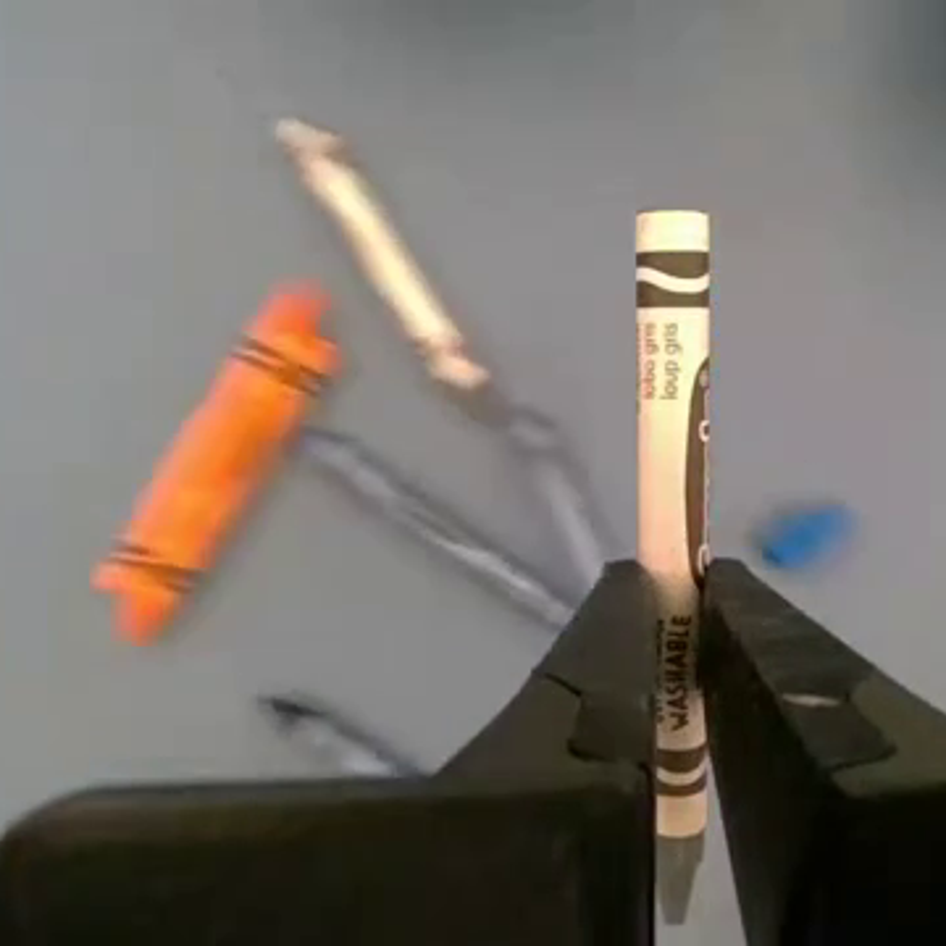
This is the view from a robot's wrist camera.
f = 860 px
### Suppose the robot wants the orange crayon dead centre in its view. Should it rotate the camera right or left?
left

### Want the orange crayon closer to the image centre? Push it from which side, right or left?
left

